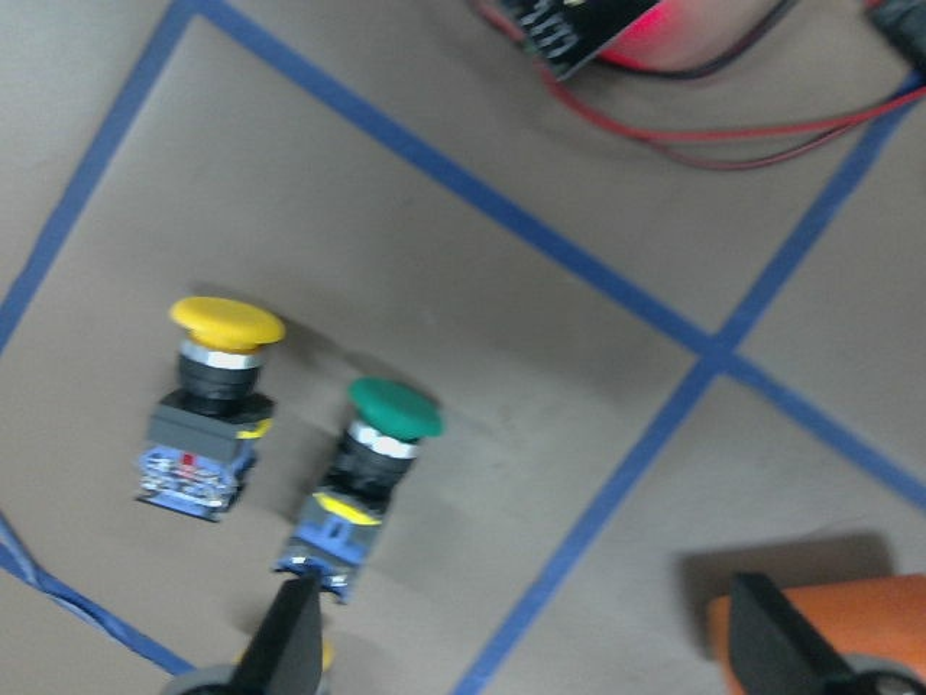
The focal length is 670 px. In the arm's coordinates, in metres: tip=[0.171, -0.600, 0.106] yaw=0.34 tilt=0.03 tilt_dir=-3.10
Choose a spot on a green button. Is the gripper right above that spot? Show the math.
Green button: pixel (407, 416)
Going straight down, the gripper lands at: (506, 462)
Offset right in the image ≈ -0.037 m
Offset up in the image ≈ 0.026 m
Image right, in the arm's axes = (cos(yaw), sin(yaw)) = (cos(0.34), sin(0.34)) = (0.943, 0.333)
Image up, in the arm's axes = (-sin(yaw), cos(yaw)) = (-0.333, 0.943)
Move = offset right · image right + offset up · image up = -0.037 · (0.943, 0.333) + 0.026 · (-0.333, 0.943) = (-0.044, 0.012) m
Goal = tip + move = (0.171, -0.600) + (-0.044, 0.012) = (0.127, -0.588) m
Distance to move = √((-0.044)² + 0.012²) = 0.046 m
Lined up (within 0.02 m)? 0.046 ≥ 0.02, so no
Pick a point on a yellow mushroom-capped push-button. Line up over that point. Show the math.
Yellow mushroom-capped push-button: pixel (220, 325)
Going straight down, the gripper lands at: (506, 462)
Offset right in the image ≈ -0.100 m
Offset up in the image ≈ 0.060 m
Image right, in the arm's axes = (cos(yaw), sin(yaw)) = (cos(0.34), sin(0.34)) = (0.943, 0.333)
Image up, in the arm's axes = (-sin(yaw), cos(yaw)) = (-0.333, 0.943)
Move = offset right · image right + offset up · image up = -0.100 · (0.943, 0.333) + 0.060 · (-0.333, 0.943) = (-0.114, 0.023) m
Goal = tip + move = (0.171, -0.600) + (-0.114, 0.023) = (0.057, -0.577) m
Distance to move = √((-0.114)² + 0.023²) = 0.116 m
Lined up already (within 0.02 m)? 0.116 ≥ 0.02, so no
